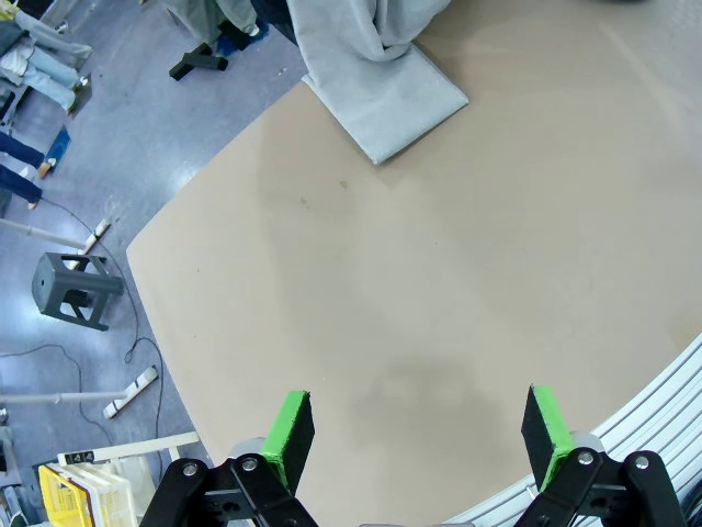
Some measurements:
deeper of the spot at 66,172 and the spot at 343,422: the spot at 66,172
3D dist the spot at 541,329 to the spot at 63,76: 3.447 m
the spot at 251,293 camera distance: 0.511 m
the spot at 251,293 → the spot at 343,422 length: 0.203 m
